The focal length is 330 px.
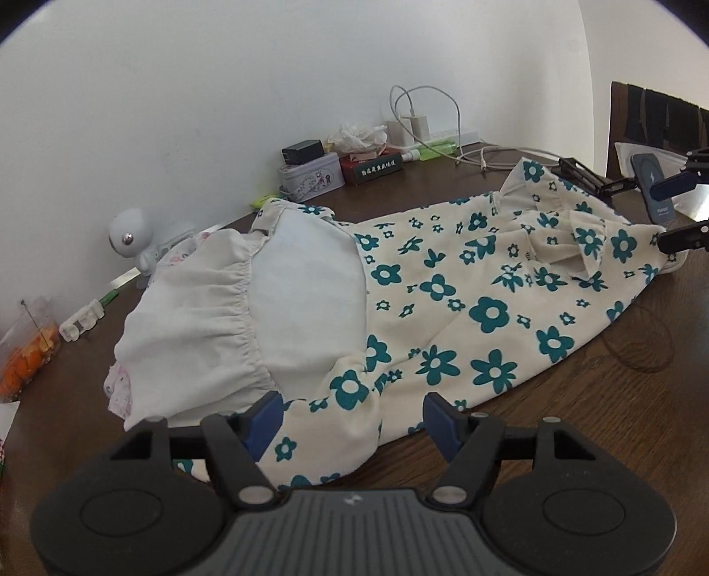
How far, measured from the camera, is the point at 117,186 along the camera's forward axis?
1.498 feet

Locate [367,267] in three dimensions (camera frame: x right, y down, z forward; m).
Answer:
(0.013, -0.052, 0.317)

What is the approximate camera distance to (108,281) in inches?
21.00

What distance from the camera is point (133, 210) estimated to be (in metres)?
0.437

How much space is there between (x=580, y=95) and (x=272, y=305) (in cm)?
126.7

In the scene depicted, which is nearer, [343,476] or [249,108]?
[343,476]

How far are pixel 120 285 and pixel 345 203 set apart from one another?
0.475 metres

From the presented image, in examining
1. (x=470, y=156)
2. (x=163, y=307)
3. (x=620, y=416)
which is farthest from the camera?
(x=470, y=156)

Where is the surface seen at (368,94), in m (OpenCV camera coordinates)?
(0.030, -0.464, 0.562)

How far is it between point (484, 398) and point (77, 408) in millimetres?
448

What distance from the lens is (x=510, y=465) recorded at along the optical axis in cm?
16.3

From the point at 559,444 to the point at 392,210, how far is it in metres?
0.417

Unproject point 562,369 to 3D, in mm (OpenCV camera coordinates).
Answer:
(148, 35, 199)

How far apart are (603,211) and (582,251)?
0.084m

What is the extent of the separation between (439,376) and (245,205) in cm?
53.5

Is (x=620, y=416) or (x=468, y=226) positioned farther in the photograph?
(x=468, y=226)

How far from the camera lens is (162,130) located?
44.6 centimetres

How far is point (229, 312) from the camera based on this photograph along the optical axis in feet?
0.869

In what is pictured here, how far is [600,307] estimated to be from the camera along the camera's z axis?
21.6 cm

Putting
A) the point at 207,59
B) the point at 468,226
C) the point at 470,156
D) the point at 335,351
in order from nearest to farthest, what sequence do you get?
the point at 335,351 → the point at 468,226 → the point at 207,59 → the point at 470,156

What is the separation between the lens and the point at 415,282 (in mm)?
290

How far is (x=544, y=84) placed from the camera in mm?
682

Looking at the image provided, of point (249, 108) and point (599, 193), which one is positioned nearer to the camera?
point (599, 193)
